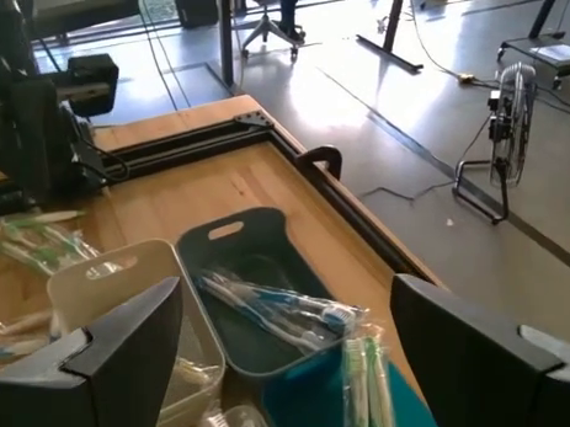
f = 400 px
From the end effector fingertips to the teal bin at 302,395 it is 321 millimeters.
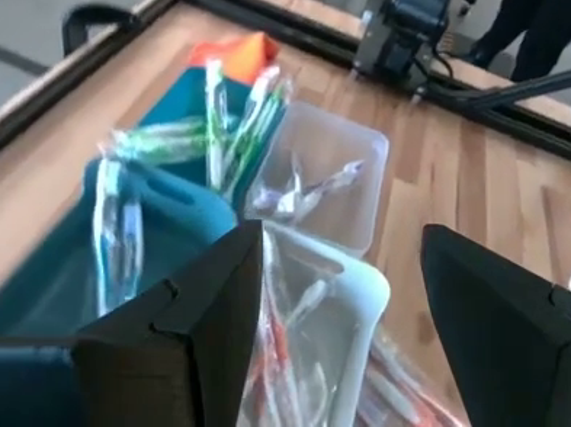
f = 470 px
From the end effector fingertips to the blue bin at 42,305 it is 362 millimeters.
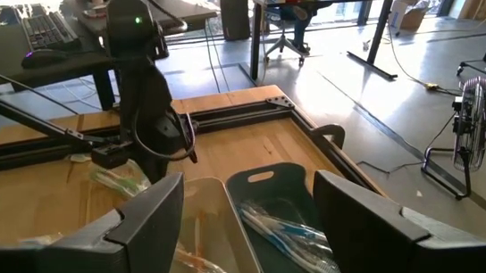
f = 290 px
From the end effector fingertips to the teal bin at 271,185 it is 413 millimeters.
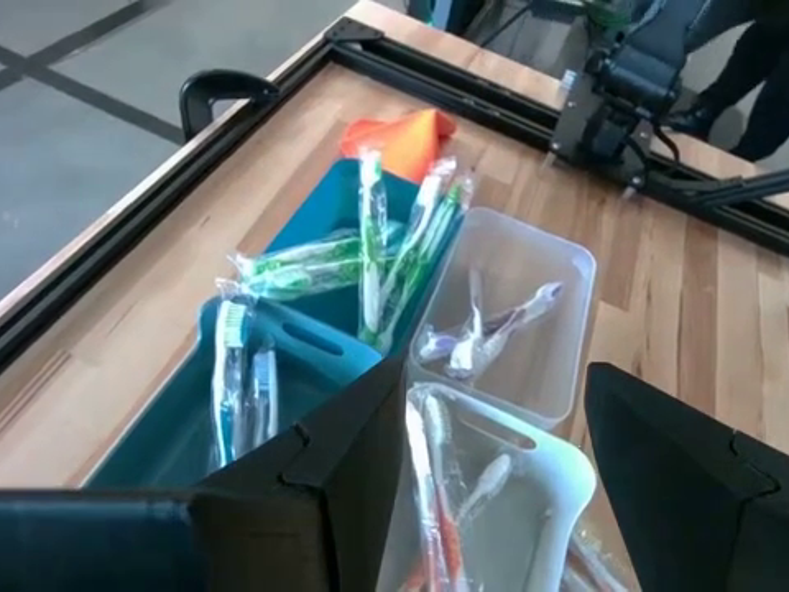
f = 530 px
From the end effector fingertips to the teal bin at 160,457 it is 322 millimeters.
